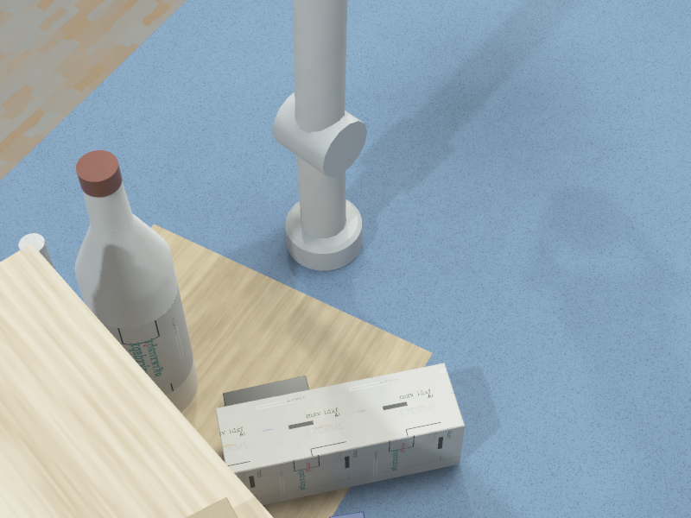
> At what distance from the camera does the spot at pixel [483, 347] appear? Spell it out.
forty-three inches
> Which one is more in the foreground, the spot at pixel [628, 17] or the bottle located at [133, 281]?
the bottle located at [133, 281]
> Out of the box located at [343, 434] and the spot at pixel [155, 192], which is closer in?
the box located at [343, 434]
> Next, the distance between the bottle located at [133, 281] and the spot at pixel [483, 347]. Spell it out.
fourteen inches
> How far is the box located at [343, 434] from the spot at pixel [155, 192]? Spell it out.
fifteen inches
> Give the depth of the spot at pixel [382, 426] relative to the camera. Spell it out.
thirty-eight inches
